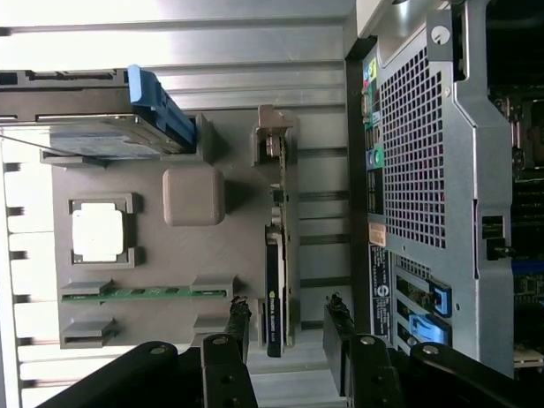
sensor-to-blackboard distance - Blackboard not visible.
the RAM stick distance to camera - 0.292m.
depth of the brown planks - No brown planks in view.
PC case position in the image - (422,186)
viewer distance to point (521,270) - 0.304m.
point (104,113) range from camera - 0.159m.
